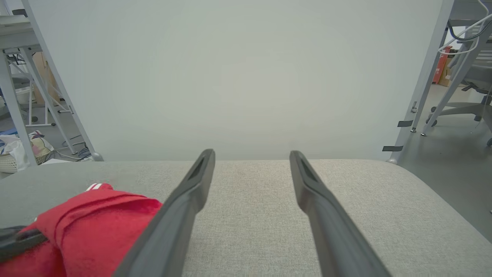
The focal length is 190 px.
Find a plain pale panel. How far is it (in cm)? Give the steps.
Pixel: (246, 77)
Opposite edges: (62, 79), (417, 79)
Span in the image = 417 − 62 = 355 px
Actual span ≈ 115.8 cm
Distance = focal length × actual span ÷ span in the image = 190 × 115.8 ÷ 355 = 62.0 cm
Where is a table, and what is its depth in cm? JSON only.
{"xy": [250, 215], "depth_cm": 31.6}
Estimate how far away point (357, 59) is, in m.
0.52
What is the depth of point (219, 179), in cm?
41.0
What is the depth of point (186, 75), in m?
0.59
